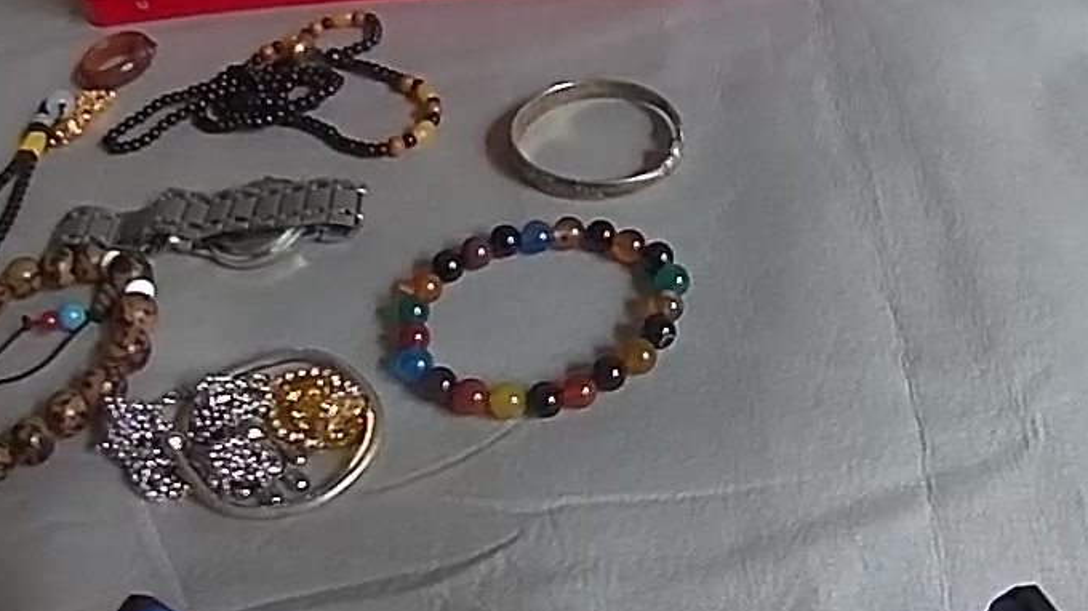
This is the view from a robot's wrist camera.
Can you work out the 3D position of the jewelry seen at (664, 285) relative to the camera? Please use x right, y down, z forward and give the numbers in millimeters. (20, -8, 230)
